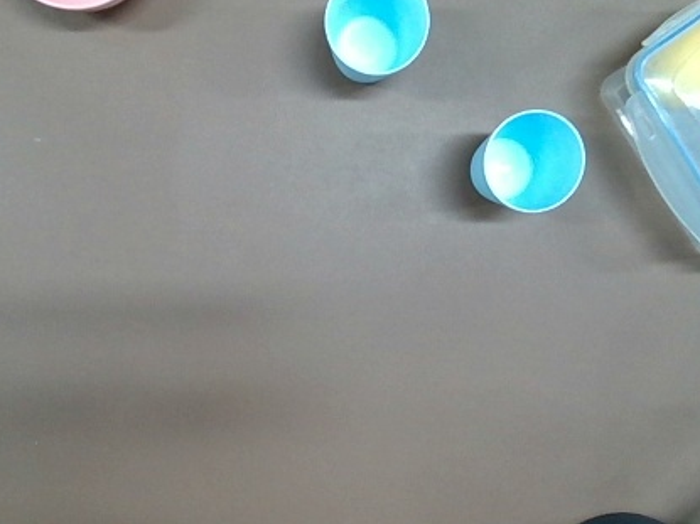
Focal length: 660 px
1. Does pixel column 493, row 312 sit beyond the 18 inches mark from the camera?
yes
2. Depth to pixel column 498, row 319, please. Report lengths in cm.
60 centimetres
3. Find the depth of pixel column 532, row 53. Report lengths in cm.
59 centimetres
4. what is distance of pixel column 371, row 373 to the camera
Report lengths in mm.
599 millimetres
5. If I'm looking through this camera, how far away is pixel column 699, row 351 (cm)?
62 centimetres
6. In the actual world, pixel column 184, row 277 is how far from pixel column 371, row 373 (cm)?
19 centimetres
